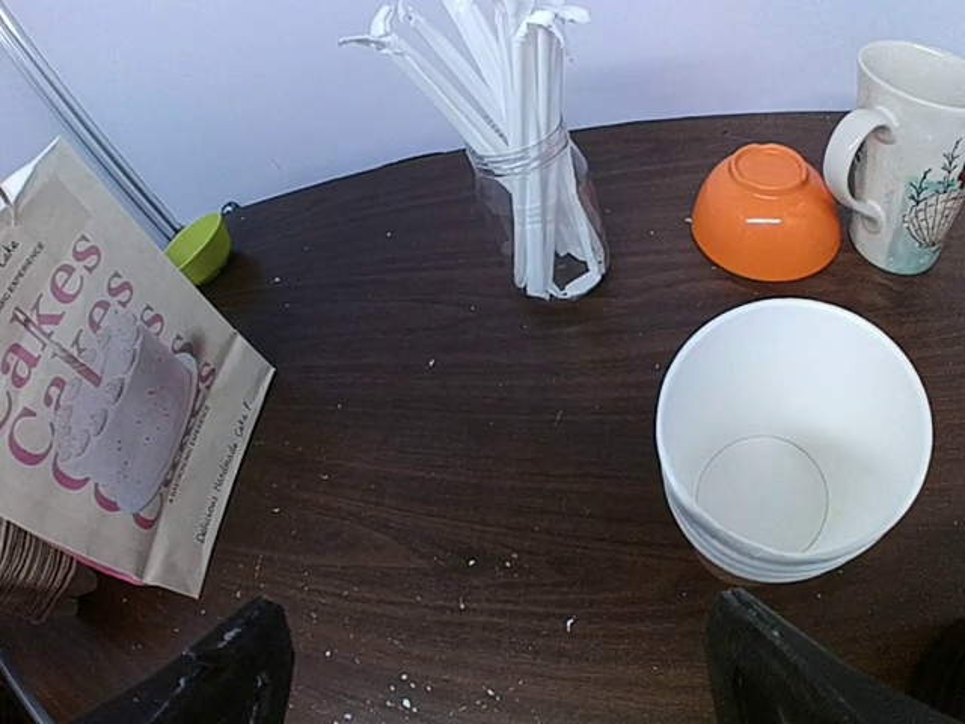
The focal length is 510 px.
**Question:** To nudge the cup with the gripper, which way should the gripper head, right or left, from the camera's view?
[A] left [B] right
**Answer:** [B] right

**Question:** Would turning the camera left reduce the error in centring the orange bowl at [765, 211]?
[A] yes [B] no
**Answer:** [B] no

